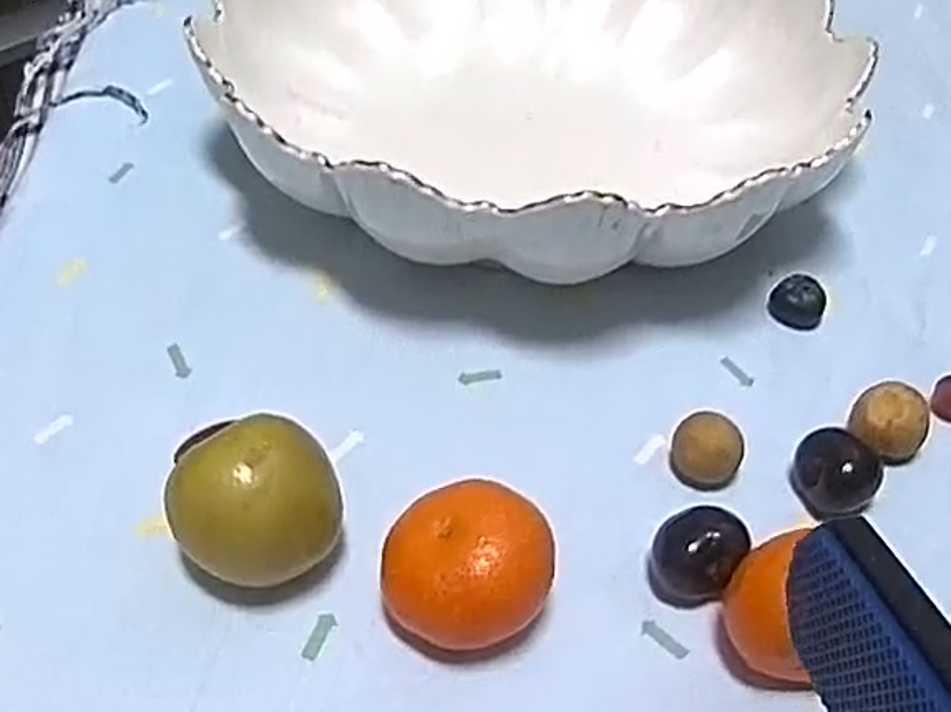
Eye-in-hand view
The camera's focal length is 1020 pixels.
Operator: If this picture were projected onto a translucent screen, which side would the green fruit at (258,502) be on for someone watching from behind it: right or left?
Robot: right
Operator: Imagine arms parked at each side of the frame. Which arm, left or right, would need to stretch more to reach the green fruit at (258,502)?
Robot: right
